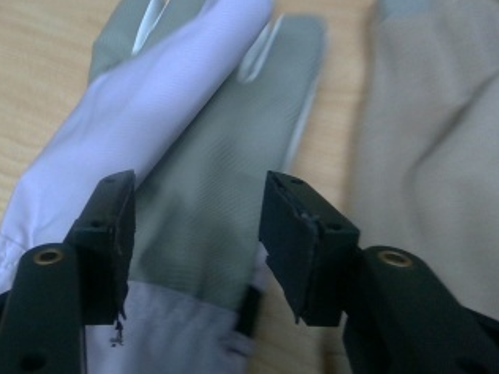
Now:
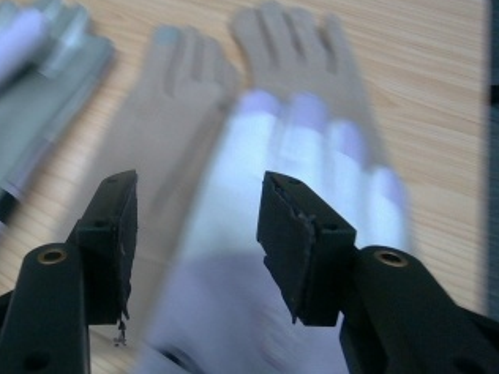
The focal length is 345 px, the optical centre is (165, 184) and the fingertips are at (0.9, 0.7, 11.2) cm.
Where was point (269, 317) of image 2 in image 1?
out of view
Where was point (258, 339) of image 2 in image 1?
out of view
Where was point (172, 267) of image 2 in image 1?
out of view
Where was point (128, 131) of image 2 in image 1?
[392, 156]
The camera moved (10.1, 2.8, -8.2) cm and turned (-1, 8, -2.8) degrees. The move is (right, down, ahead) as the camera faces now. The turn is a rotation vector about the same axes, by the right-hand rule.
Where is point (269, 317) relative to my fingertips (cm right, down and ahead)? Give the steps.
In image 1: out of view, so can't triangulate
Estimated depth ~ 15.0 cm
Right of the camera = (x - centre x) * depth / focal length = (269 - 165) * 15.0 / 345 = 4.5 cm
Down from the camera = (y - centre y) * depth / focal length = (317 - 184) * 15.0 / 345 = 5.8 cm
From the fingertips = (right, down, depth) - fingertips = (4.5, 5.8, 15.0) - (0.9, 0.7, 11.2) = (3.6, 5.1, 3.8) cm
If I closed now, would that point be between the fingertips? no
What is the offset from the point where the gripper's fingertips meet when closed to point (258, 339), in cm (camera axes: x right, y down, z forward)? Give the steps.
In image 1: out of view, so can't triangulate
Estimated depth ~ 14.8 cm
Right of the camera = (x - centre x) * depth / focal length = (258 - 165) * 14.8 / 345 = 4.0 cm
Down from the camera = (y - centre y) * depth / focal length = (339 - 184) * 14.8 / 345 = 6.6 cm
From the fingertips = (right, down, depth) - fingertips = (4.0, 6.6, 14.8) - (0.9, 0.7, 11.2) = (3.1, 5.9, 3.6) cm
If I closed now, would that point be between the fingertips? no
